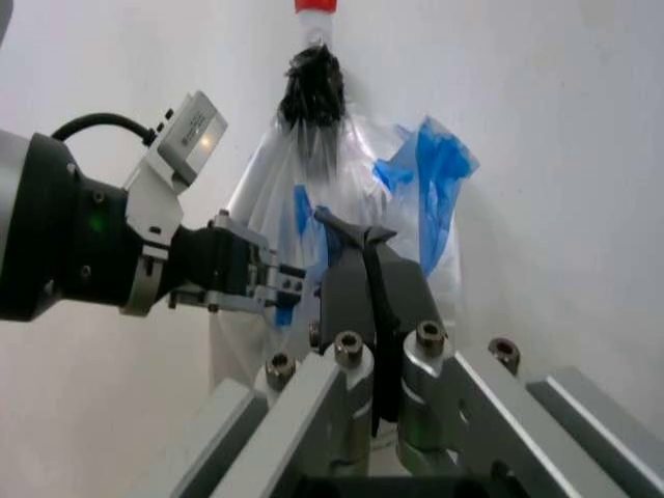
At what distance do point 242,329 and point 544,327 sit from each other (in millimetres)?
359

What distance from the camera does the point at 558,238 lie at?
374mm

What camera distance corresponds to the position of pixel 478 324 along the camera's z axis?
403 millimetres

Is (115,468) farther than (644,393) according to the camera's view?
Yes

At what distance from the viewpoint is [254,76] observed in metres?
0.464

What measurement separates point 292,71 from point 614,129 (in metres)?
0.355

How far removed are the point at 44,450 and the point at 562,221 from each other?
2.948 ft

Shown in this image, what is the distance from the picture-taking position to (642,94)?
34.5cm

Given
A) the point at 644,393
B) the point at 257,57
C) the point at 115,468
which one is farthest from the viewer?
the point at 115,468

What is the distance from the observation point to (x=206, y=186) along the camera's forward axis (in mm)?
496

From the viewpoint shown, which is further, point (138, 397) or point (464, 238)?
point (138, 397)

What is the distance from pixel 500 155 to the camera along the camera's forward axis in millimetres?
385

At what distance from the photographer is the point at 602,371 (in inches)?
14.61

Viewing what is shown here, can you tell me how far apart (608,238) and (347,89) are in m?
0.320

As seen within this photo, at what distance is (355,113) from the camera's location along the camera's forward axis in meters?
0.408

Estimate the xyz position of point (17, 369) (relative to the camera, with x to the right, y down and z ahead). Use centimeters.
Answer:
(-60.0, 17.0, 64.4)

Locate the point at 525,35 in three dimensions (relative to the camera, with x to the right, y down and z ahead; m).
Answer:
(0.217, -0.179, 0.370)

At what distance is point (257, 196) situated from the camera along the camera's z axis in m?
0.411

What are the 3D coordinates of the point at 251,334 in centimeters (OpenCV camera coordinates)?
(-10.1, 8.1, 43.9)

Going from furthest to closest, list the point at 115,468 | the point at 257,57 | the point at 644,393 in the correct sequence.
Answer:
the point at 115,468 > the point at 257,57 > the point at 644,393

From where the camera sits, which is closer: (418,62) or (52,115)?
(418,62)

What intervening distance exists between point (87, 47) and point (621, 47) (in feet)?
2.392
